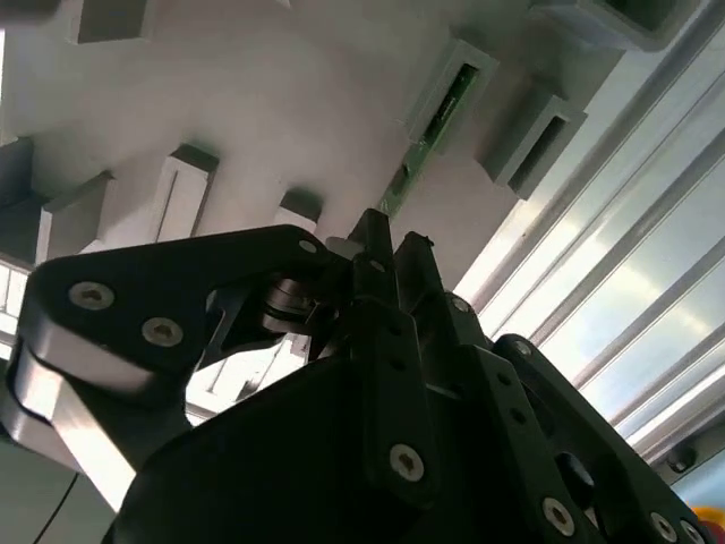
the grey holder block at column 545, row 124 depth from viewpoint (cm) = 15.2
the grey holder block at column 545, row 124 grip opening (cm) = 2.2
